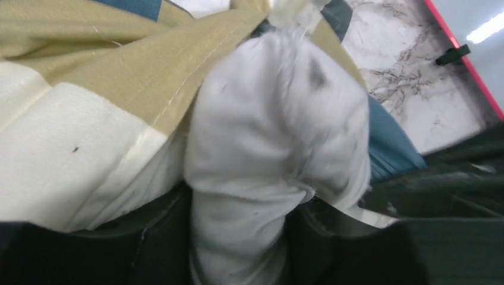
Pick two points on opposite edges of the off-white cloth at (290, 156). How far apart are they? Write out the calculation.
True size ≈ 6.9 cm
Edge pixels: (185, 160), (367, 154)
Apparent size = sqrt((367 - 185)^2 + (160 - 154)^2) = 182 px
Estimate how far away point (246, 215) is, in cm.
8.9
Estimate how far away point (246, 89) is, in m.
0.085
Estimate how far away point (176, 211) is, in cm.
9.2
